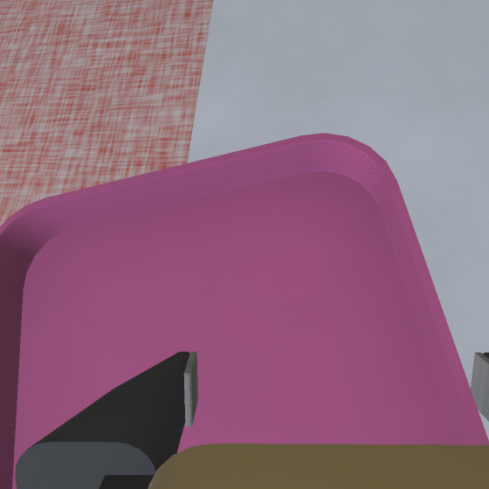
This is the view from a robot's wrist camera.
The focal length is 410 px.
If the gripper moves 300 millimeters in the direction it points, is it still short of the spot at (173, 76), or not? Return JSON.
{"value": false}

Is the tray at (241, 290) less than 100 millimeters away from the gripper tips or not? Return JSON.
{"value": true}

State the up/down offset of the spot at (176, 264) from the gripper's pointing line in the gripper's own frame. [millimeters] Return JSON. Use signs: + is up.
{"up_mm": 24}

According to the camera on the gripper, do we move up or down to point at the spot at (173, 76)? Return JSON.
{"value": "up"}

Robot, how far up or down in your own frame do you need to shift to line up with the spot at (216, 299)? [millimeters] Return JSON. Count up as positive.
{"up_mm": 11}

How far should you strafe to line up with the spot at (173, 76)? [millimeters] Return JSON. Count right as positive.
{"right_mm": -71}

